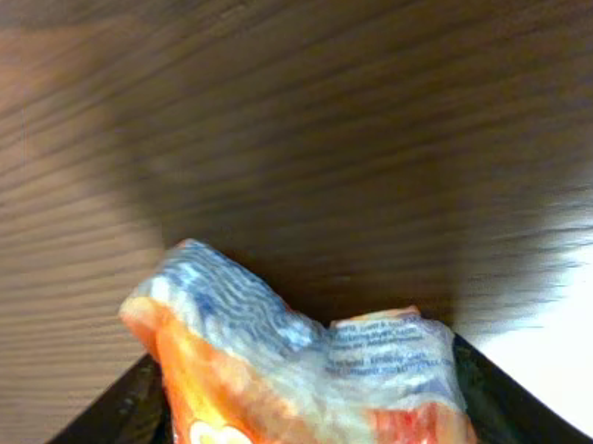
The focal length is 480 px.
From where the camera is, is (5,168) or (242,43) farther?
(5,168)

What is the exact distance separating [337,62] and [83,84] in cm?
4.8

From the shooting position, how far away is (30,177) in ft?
0.338

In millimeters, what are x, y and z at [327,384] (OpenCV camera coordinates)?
(5, 28, 85)

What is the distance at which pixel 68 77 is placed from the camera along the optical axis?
8.7 cm

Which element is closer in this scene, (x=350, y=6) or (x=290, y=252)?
(x=350, y=6)

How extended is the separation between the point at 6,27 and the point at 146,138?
0.104ft

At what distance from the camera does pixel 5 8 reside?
83 millimetres

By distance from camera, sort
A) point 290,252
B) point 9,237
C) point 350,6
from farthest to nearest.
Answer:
1. point 9,237
2. point 290,252
3. point 350,6

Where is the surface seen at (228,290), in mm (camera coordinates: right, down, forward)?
(-13, 13, 93)

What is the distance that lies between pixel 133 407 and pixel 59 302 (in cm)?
6.2

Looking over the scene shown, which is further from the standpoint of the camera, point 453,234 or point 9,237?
point 9,237

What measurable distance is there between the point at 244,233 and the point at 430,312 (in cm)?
3.9

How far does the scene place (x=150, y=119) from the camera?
86 mm

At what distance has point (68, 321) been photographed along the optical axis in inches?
4.99

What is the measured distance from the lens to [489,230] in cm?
7.8

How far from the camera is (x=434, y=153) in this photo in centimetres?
7.5

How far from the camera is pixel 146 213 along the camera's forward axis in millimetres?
99

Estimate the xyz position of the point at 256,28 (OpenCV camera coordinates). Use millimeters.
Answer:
(-6, -30, 72)

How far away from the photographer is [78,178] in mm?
99

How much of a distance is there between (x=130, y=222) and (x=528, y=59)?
80mm

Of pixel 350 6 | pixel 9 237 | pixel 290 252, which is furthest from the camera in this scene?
pixel 9 237
